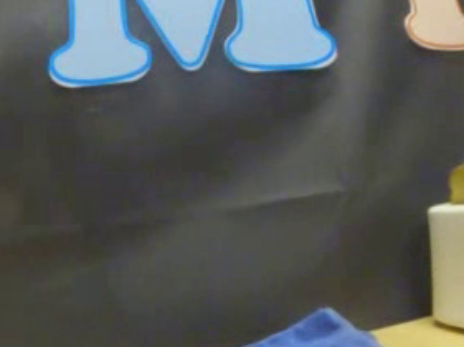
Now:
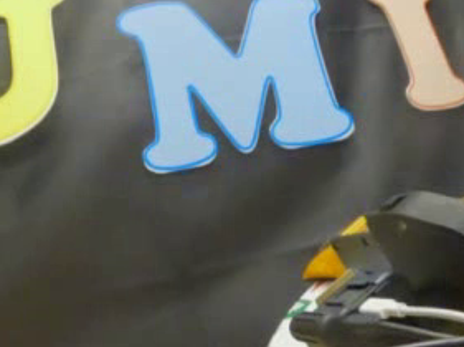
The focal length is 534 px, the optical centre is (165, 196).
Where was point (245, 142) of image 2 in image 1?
[189, 57]
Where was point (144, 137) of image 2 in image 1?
[54, 40]
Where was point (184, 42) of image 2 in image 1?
out of view
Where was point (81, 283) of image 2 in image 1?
out of view
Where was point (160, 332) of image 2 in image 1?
[62, 300]
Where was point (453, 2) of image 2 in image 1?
out of view
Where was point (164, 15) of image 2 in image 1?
out of view
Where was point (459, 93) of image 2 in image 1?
out of view
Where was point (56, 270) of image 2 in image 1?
out of view
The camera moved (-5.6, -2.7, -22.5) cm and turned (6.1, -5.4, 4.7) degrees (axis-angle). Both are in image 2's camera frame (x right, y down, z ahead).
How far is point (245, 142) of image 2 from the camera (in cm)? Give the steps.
In image 1: (189, 57)
Lens distortion: too large to triangulate
Depth by eye ≈ 86.5 cm
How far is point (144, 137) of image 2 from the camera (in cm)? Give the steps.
In image 1: (54, 40)
Lens distortion: too large to triangulate
Depth by eye ≈ 86.1 cm
